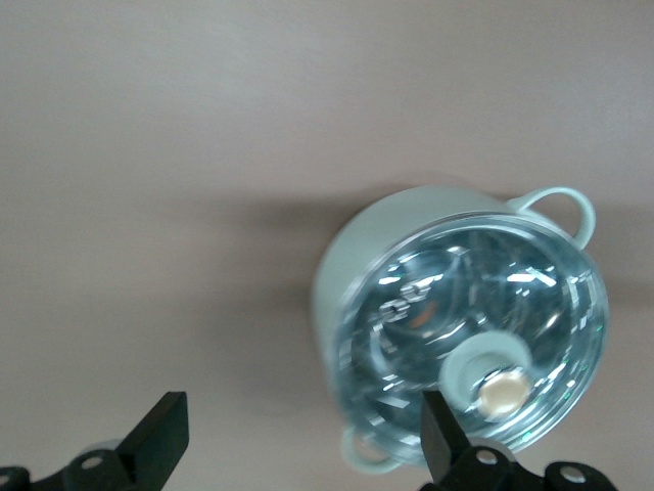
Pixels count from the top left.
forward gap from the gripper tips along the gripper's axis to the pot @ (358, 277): 13.8 centimeters
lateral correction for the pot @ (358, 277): right
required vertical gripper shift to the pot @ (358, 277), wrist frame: up by 2.9 centimeters
